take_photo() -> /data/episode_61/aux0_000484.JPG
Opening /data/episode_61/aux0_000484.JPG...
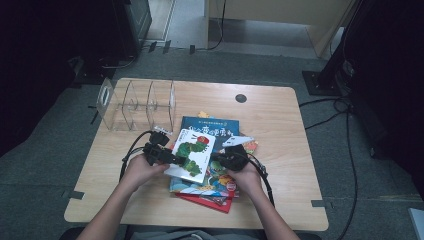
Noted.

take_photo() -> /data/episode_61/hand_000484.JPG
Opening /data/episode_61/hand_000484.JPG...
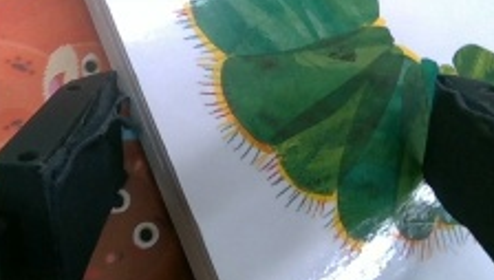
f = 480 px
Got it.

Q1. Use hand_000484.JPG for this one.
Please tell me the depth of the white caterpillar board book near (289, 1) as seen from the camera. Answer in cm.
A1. 8.9

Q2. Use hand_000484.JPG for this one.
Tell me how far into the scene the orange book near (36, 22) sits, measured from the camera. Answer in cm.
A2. 9.9

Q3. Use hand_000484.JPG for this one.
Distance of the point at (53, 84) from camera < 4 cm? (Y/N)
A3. N

